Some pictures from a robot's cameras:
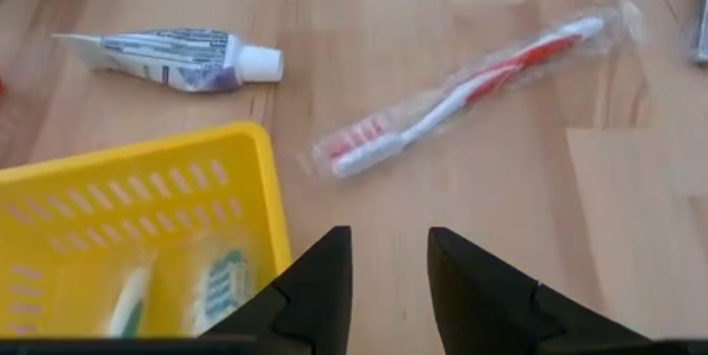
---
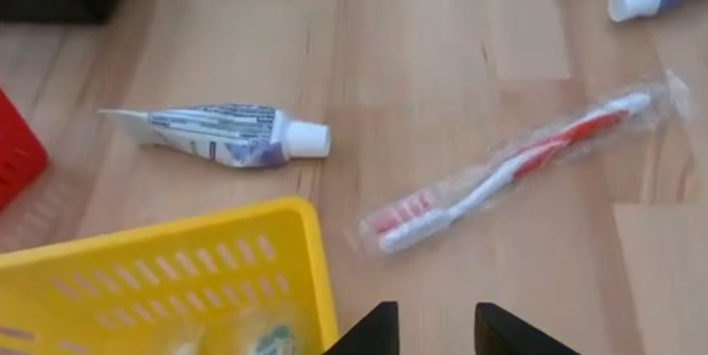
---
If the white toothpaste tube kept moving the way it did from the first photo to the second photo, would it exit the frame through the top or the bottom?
The bottom
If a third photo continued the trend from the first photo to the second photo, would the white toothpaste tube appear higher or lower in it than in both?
Lower
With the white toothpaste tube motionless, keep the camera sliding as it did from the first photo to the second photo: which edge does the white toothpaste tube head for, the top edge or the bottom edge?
The bottom edge
